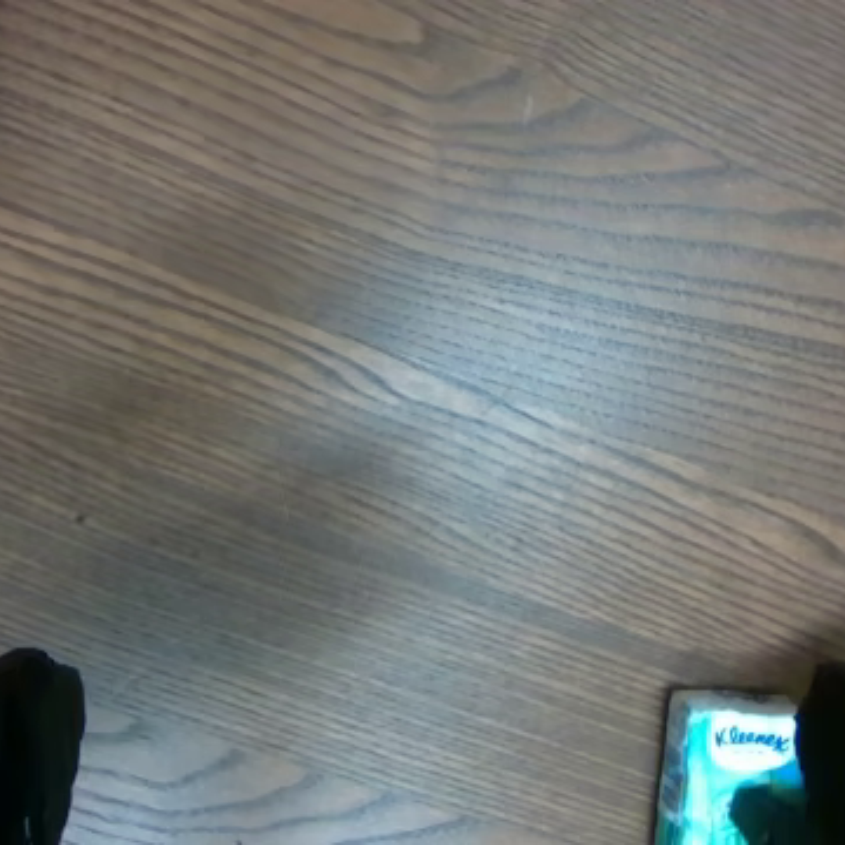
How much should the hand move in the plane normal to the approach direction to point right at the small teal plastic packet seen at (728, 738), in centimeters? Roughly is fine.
You'd move 11 centimeters right and 16 centimeters down.

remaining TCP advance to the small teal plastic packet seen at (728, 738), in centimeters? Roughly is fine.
That'd be 14 centimeters.

